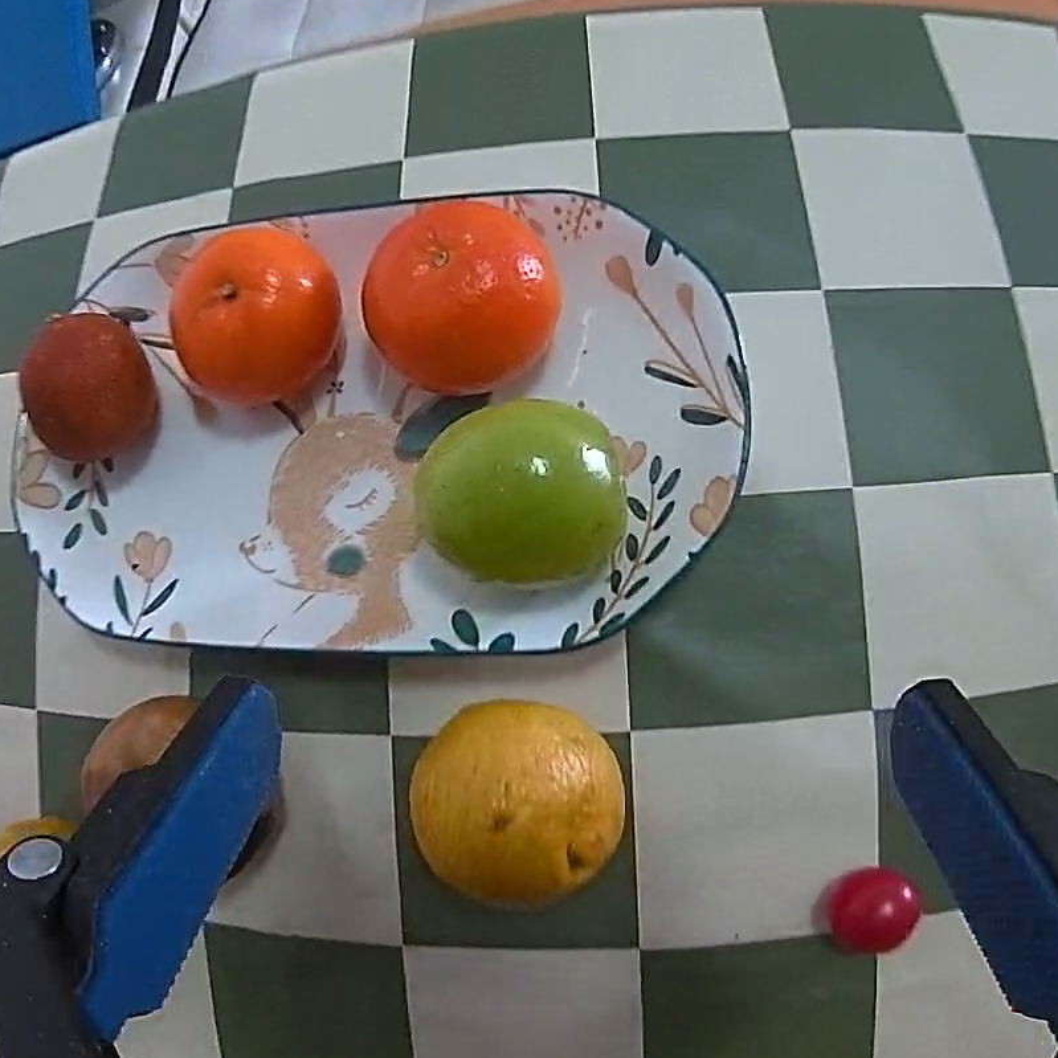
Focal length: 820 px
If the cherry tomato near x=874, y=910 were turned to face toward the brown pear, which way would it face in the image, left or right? Left
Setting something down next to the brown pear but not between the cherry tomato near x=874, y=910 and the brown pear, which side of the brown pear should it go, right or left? Left
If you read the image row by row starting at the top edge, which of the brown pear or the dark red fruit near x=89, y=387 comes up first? The dark red fruit
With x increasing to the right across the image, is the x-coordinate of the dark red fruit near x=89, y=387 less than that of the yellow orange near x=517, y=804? Yes
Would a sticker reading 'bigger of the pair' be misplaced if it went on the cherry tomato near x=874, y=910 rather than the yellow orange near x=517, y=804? Yes
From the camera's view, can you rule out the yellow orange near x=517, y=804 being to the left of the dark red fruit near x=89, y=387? Yes
